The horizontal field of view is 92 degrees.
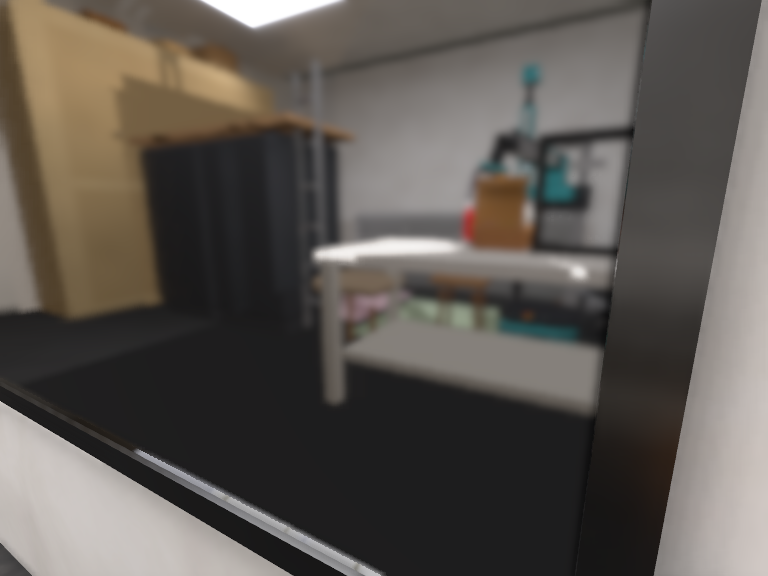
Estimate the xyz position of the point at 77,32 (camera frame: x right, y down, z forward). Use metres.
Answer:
(-0.298, -0.248, 0.357)

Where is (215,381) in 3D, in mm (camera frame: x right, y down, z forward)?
(-164, 91, 358)

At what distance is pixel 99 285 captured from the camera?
43.0 cm

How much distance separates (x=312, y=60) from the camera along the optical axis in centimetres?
24.2

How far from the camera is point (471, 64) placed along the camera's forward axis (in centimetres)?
19.7

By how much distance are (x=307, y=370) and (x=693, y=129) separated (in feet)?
0.898

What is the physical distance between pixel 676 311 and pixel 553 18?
0.150m

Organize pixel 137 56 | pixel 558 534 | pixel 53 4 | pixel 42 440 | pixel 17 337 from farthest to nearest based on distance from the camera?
pixel 42 440, pixel 17 337, pixel 53 4, pixel 137 56, pixel 558 534

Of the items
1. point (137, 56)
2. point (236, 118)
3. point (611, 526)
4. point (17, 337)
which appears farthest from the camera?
point (17, 337)

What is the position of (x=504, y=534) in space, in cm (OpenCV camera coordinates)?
(7.9, 16.1, 24.1)

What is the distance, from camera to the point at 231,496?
0.383 m

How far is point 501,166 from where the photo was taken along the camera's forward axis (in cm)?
20.0

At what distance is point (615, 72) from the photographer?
0.555ft

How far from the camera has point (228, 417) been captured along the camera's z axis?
1.179 ft

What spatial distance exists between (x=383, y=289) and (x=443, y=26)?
0.509 ft

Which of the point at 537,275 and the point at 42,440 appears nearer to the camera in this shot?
the point at 537,275

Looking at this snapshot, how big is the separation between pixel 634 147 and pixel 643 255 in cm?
4.9

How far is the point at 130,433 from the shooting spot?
463 mm

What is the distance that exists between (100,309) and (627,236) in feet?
1.733

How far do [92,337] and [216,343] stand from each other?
0.785 feet

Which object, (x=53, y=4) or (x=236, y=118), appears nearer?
(x=236, y=118)

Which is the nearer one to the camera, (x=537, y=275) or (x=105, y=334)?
(x=537, y=275)

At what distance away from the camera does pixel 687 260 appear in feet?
0.538
